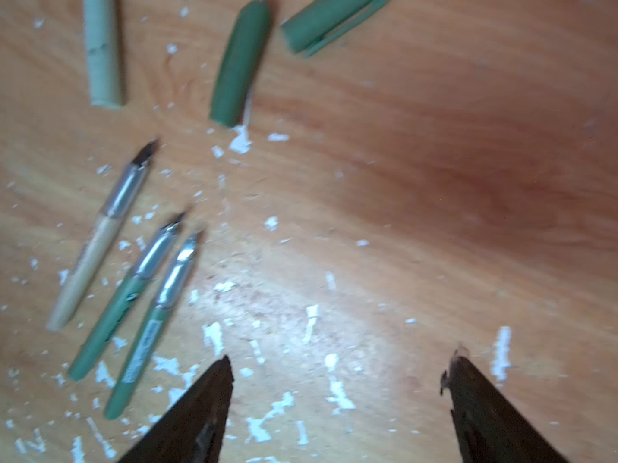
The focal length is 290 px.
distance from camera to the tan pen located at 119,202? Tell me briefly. That's 16cm.
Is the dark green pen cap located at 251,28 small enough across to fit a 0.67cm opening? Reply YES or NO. NO
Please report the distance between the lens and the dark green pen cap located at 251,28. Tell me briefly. Close to 14cm.
